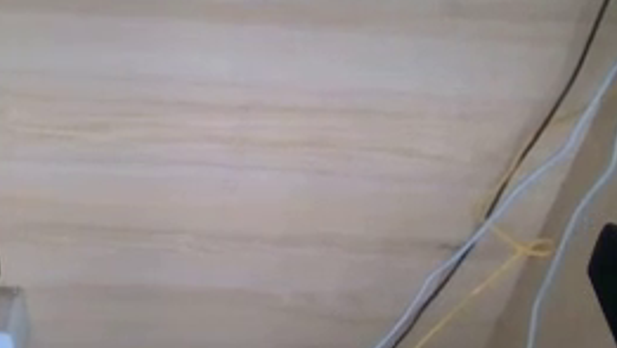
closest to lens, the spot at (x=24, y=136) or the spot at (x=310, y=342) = The spot at (x=24, y=136).
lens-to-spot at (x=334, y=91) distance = 90.3 centimetres.
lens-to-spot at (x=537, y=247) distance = 106.6 centimetres.
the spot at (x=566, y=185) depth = 100.4 centimetres.
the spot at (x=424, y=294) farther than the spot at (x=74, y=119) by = 23.7 centimetres.
